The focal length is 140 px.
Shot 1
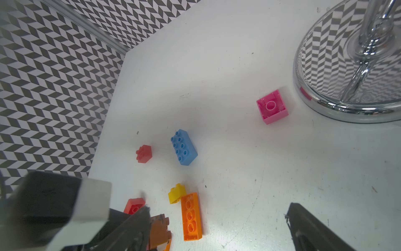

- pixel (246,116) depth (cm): 22.3
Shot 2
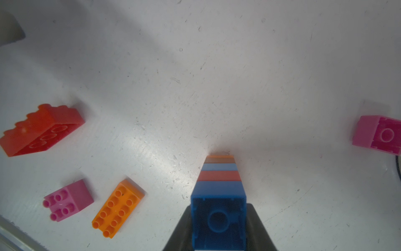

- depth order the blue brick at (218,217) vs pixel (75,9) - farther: pixel (75,9)
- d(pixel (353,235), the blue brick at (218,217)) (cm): 19.9
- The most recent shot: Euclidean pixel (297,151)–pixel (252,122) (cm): 5.7
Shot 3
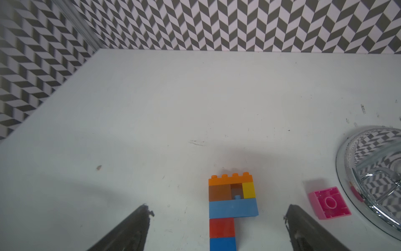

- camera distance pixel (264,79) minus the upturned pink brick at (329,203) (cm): 14.0
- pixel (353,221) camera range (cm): 17.6
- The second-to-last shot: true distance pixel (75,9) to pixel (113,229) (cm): 22.6
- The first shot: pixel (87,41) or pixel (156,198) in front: pixel (156,198)
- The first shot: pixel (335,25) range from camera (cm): 16.3
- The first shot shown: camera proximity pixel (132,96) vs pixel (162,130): pixel (162,130)
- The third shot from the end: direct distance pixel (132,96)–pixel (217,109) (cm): 37.1
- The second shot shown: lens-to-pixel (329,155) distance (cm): 15.5
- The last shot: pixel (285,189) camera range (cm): 20.7
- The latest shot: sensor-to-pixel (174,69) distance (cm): 39.0
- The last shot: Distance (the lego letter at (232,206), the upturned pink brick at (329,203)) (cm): 12.6
